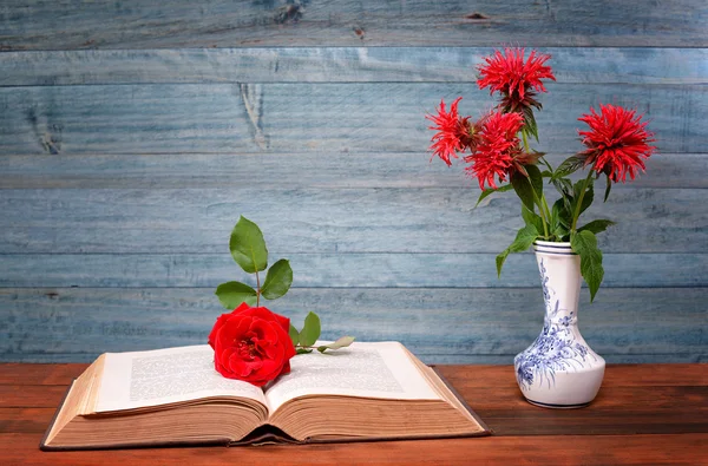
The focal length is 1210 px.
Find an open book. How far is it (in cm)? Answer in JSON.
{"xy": [249, 409], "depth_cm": 103.3}
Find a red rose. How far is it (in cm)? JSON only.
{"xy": [251, 345], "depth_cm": 109.9}
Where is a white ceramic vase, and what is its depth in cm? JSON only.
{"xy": [559, 337], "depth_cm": 113.3}
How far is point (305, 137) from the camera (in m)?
1.40
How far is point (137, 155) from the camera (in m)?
1.40
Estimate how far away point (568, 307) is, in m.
1.14
